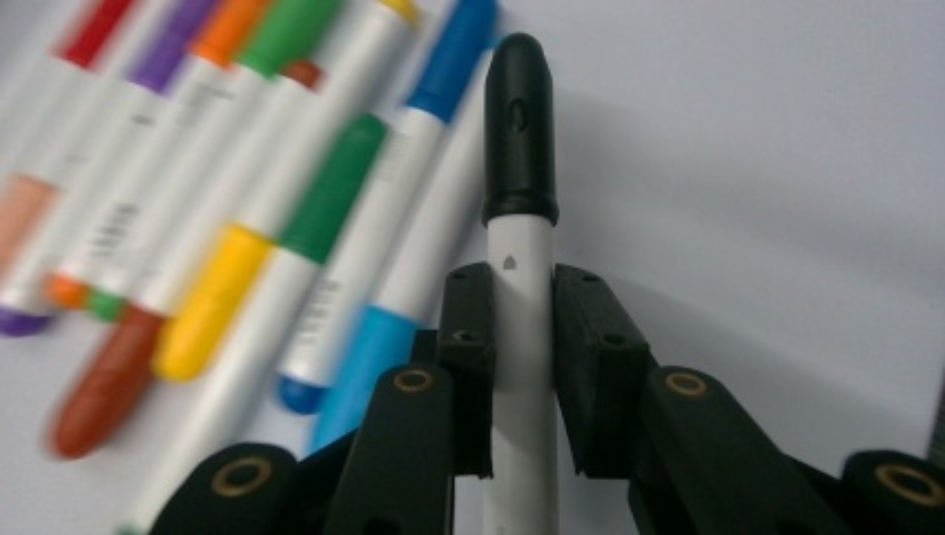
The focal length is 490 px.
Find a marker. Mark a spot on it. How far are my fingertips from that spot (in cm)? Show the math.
Where the fingertips would meet: pixel (510, 295), depth ≈ 11.2 cm
Marker: pixel (342, 286), depth ≈ 13.2 cm
Ahead = object depth − fingertip depth = 13.2 − 11.2 = 2.0 cm
Right of the fingertips ≈ -4.4 cm
Down from the fingertips ≈ -0.1 cm
Distance = √(ahead² + right² + down²) = √(2.0² + (-4.4)² + (-0.1)²) = 4.8 cm
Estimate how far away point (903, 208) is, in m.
0.127
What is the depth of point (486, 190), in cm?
10.0
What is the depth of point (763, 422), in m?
0.121
